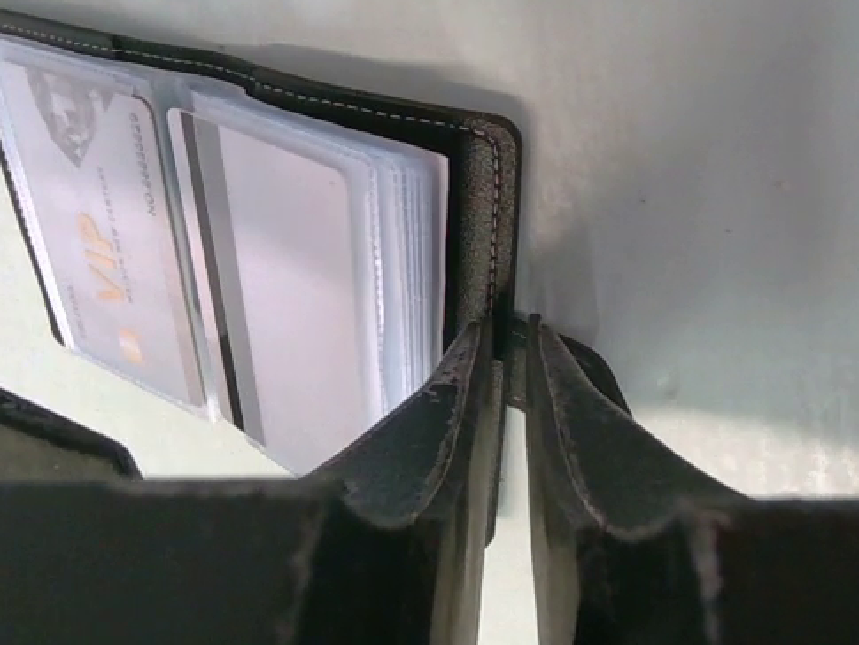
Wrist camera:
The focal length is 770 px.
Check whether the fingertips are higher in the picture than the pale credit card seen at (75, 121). No.
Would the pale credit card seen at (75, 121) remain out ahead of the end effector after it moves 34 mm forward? Yes.
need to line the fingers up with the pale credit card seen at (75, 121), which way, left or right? Left.
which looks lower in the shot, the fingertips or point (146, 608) Point (146, 608).
